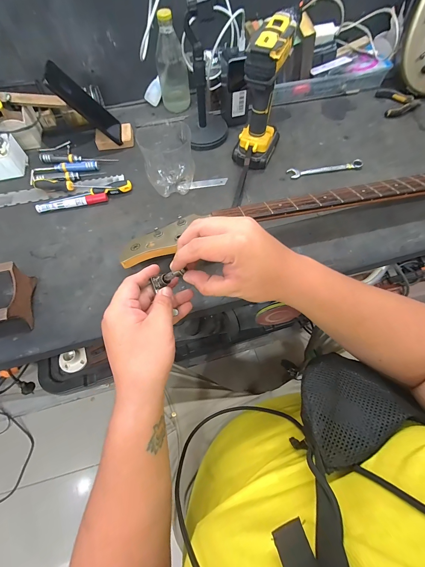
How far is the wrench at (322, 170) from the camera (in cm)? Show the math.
Opposite edges: (285, 174), (363, 163)
Real size across the line of sight ≈ 16.3 cm
Size in pixels = √((363 − 285)² + (174 − 163)²) = 79 px
Focal length ≈ 250 px
Depth = focal length × real size / size in pixels = 250 × 16.3 / 79 = 51.6 cm
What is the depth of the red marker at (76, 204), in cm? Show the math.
Opposite edges: (35, 208), (108, 196)
Real size across the line of sight ≈ 14.4 cm
Size in pixels = √((108 − 35)² + (208 − 196)²) = 74 px
Depth = focal length × real size / size in pixels = 250 × 14.4 / 74 = 48.6 cm
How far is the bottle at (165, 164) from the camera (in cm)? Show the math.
Opposite edges: (156, 124), (168, 197)
Real size across the line of sight ≈ 13.8 cm
Size in pixels = √((168 − 156)² + (197 − 124)²) = 74 px
Depth = focal length × real size / size in pixels = 250 × 13.8 / 74 = 46.6 cm
